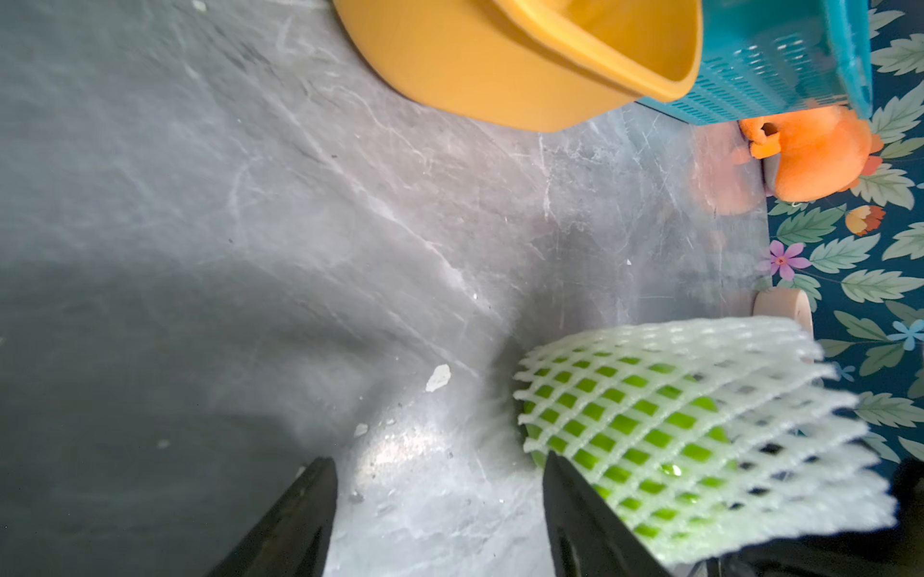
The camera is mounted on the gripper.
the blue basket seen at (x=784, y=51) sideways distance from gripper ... 18 cm right
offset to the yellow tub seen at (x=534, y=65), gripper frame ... 3 cm right, 10 cm up, 6 cm forward
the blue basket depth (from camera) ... 17 cm
